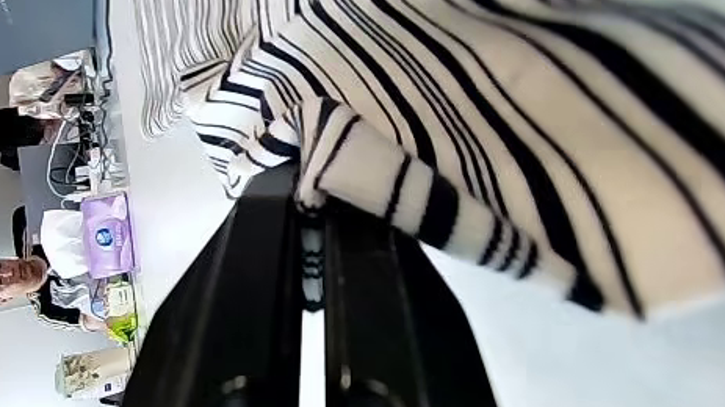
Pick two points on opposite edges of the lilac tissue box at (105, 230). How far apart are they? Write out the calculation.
Real size ~ 12.1 cm
Endpoints: (101, 197), (112, 275)
Apparent size = sqrt((112 - 101)**2 + (275 - 197)**2) = 79 px
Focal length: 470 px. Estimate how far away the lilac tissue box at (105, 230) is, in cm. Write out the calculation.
Depth = focal length * real size / apparent size = 470 * 12.1 / 79 = 72.0 cm
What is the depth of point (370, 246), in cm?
6.6
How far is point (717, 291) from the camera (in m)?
0.07
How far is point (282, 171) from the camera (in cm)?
8.5
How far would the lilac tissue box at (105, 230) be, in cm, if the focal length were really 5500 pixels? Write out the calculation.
Depth = focal length * real size / apparent size = 5500 * 12.1 / 79 = 842.4 cm
